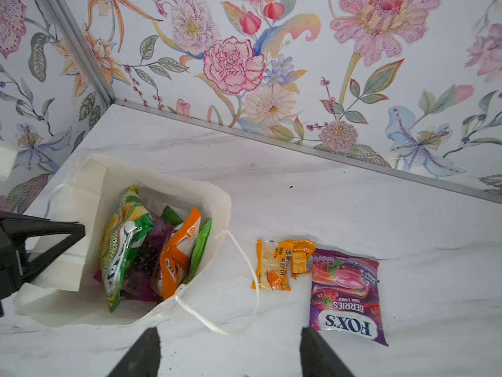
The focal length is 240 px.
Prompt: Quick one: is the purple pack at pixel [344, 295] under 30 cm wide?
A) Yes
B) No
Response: A

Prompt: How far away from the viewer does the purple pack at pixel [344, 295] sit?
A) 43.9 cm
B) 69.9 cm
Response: A

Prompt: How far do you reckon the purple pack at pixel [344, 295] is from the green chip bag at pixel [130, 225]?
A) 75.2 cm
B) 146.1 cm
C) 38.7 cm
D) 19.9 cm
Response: C

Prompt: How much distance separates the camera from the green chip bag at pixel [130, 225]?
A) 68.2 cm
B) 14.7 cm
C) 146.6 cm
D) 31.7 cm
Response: D

